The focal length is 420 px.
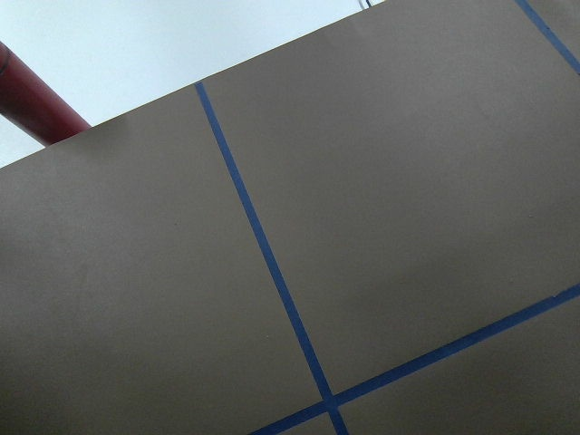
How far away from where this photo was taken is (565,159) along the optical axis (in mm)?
438

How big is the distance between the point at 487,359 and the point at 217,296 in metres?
0.26

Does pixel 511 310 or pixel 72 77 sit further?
pixel 72 77

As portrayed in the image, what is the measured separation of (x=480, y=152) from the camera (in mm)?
453

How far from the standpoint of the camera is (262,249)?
0.45 m

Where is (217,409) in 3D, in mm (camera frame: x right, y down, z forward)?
(-69, 179, 399)

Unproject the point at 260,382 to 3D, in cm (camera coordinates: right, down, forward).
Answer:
(-2.9, 15.6, 40.3)

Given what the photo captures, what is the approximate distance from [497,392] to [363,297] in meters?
0.14

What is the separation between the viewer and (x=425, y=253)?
1.392ft

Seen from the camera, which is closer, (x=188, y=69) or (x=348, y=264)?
(x=348, y=264)

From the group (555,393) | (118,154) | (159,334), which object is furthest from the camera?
(118,154)

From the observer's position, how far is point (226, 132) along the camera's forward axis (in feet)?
1.64

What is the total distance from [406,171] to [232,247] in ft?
0.67

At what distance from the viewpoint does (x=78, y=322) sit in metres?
0.45

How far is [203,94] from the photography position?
52.0 cm

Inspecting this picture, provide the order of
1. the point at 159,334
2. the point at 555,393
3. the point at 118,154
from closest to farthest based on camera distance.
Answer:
the point at 555,393
the point at 159,334
the point at 118,154

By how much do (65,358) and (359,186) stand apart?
356 mm

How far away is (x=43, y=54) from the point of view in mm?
718

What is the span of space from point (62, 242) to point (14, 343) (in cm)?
11.6

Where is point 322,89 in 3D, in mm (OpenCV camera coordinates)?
(38, -156, 503)

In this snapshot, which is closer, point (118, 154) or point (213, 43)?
point (118, 154)

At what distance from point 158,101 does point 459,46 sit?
0.37 metres

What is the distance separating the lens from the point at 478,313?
40.0cm
